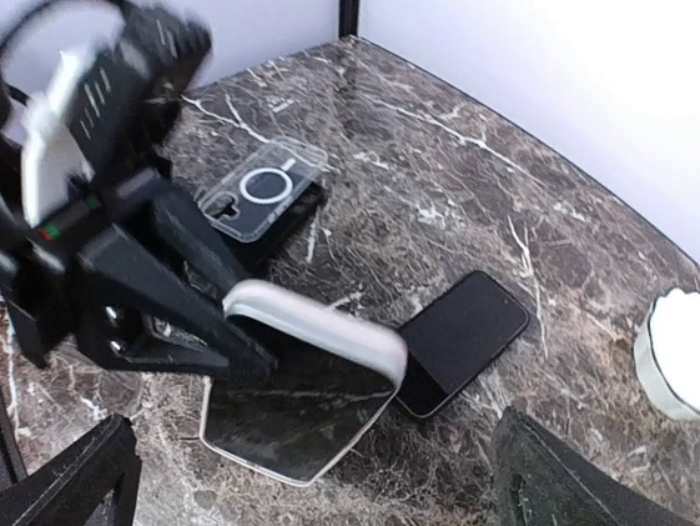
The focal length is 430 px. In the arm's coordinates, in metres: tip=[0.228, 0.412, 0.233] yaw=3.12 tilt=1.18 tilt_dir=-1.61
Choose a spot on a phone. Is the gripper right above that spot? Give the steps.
Phone: at (469, 325)
Going straight down, the gripper lands at: (308, 512)
Gap right in the image ~ 0.137 m
Gap up in the image ~ 0.146 m
Image right, in the arm's axes = (cos(yaw), sin(yaw)) = (cos(3.12), sin(3.12)) = (-1.000, 0.022)
Image up, in the arm's axes = (-sin(yaw), cos(yaw)) = (-0.022, -1.000)
Move = gap right * image right + gap up * image up = 0.137 * (-1.000, 0.022) + 0.146 * (-0.022, -1.000) = (-0.140, -0.143) m
Target = tip + move = (0.228, 0.412) + (-0.140, -0.143) = (0.088, 0.269) m
Length of the move = sqrt((-0.140)**2 + (-0.143)**2) = 0.200 m
Lined up (within 0.02 m)? 0.200 >= 0.02, so no
